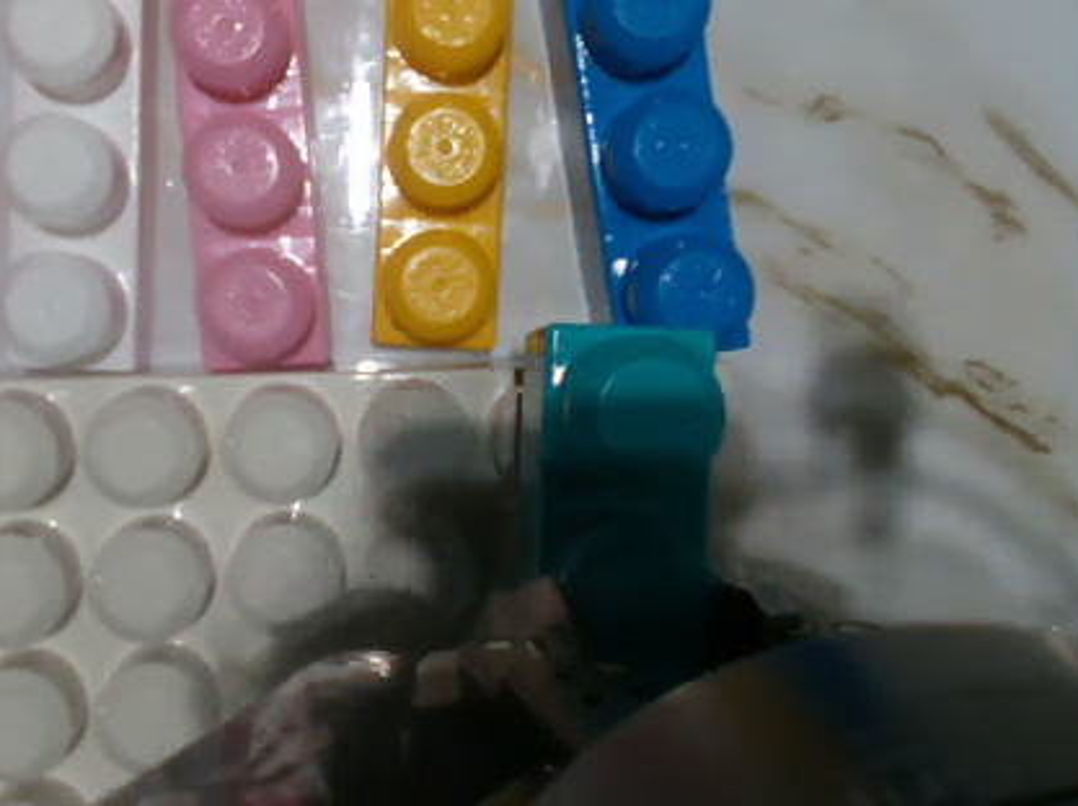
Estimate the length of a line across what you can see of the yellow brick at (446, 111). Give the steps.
True size: about 3.0 cm
Endpoints: (383, 108), (504, 114)
Size in the image = sqrt((504 - 383)^2 + (114 - 108)^2) = 121 px
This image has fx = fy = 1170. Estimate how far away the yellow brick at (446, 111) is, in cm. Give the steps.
Depth = focal length * true size / size in the image = 1170 * 3.0 / 121 = 29.0 cm
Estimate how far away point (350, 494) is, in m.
0.283
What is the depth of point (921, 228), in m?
0.312
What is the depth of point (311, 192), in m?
0.289
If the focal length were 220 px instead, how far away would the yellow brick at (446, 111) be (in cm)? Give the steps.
Depth = focal length * true size / size in the image = 220 * 3.0 / 121 = 5.5 cm
